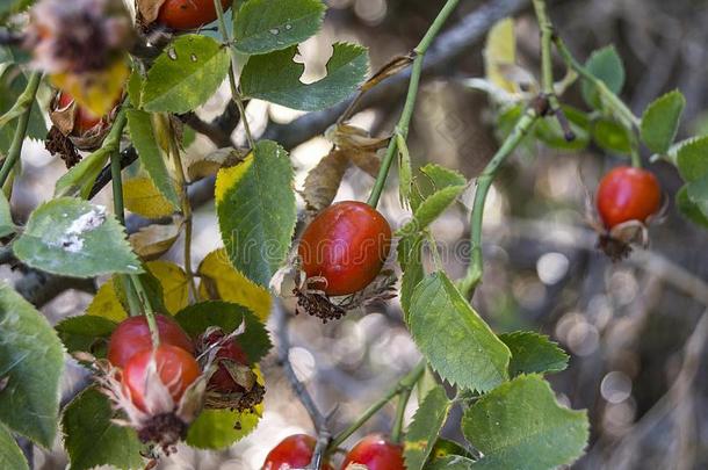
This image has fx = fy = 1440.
Measured from the camera, the cluster of rose hips near <174, 377> is 235 mm away.
Comparing how far the green leaf near <257, 211> and the yellowing leaf near <95, 87> are from the camera, the nearer is the yellowing leaf.
From the lens, the spot at pixel <163, 385> is about 234 mm away.
The straight-line distance between the yellowing leaf near <95, 87> and the ripe red fruit near <345, 246> is 72 mm.
From the lens, the ripe red fruit near <345, 246> is about 265 mm away.
Subtracting the depth of the spot at pixel <112, 310> from that of the spot at pixel <693, 181> gives 52 mm.
The distance between the camera and the spot at pixel <345, 146> comes out to 296 mm.
